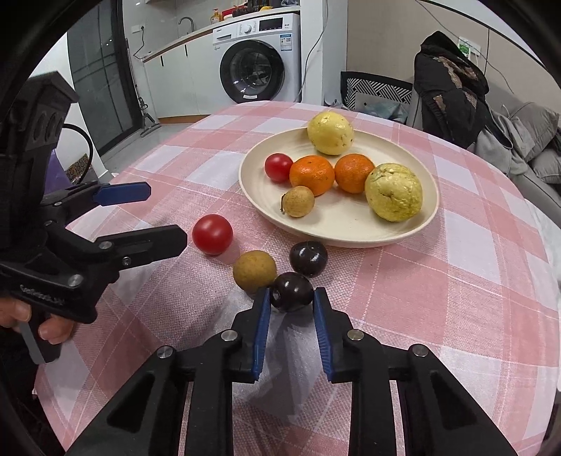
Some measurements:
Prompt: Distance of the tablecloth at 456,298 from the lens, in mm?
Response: about 127 mm

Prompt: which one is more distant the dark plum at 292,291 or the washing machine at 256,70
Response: the washing machine

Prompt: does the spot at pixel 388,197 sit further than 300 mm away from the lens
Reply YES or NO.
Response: NO

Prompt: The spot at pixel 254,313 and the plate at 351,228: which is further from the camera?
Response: the plate at 351,228

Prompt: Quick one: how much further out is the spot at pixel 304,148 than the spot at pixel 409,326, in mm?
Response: about 134 mm

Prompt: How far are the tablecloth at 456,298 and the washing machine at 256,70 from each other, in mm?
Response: about 1629 mm

